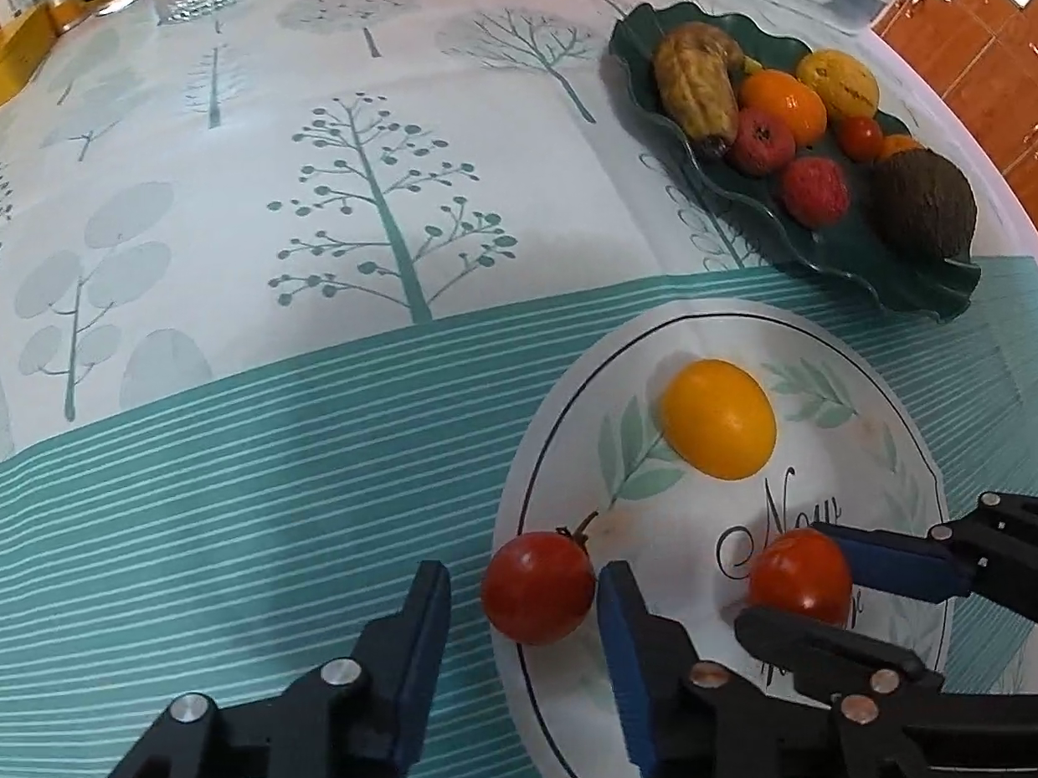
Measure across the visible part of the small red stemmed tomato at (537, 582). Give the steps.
Real size ~ 2.8 cm
Opposite edges: (536, 646), (539, 531)
Apparent size = sqrt((539 - 536)**2 + (646 - 531)**2) = 115 px
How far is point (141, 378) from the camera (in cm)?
13.4
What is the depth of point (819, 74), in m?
0.207
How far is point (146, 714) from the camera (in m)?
0.106
